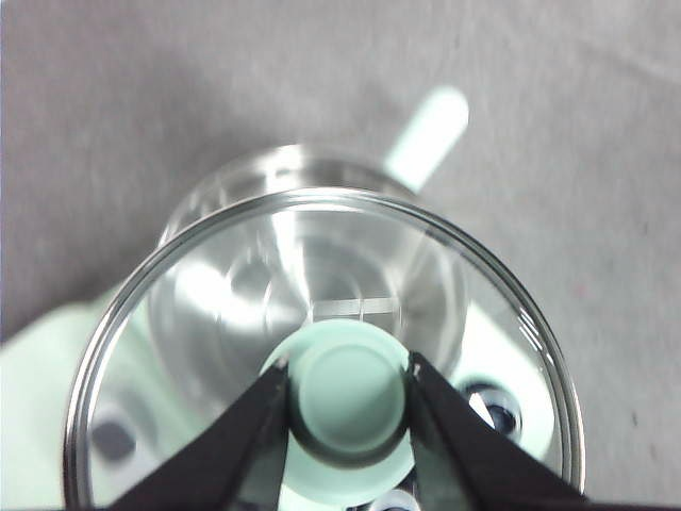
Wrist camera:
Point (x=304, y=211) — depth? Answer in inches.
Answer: ~7.0 inches
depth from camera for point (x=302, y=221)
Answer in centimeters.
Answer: ~17.9 centimeters
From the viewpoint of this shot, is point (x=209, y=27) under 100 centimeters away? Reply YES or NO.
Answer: YES
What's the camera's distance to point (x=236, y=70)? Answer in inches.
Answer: ~17.0 inches
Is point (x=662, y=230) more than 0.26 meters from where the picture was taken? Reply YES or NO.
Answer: YES
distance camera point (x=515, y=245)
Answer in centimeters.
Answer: ~40.7 centimeters
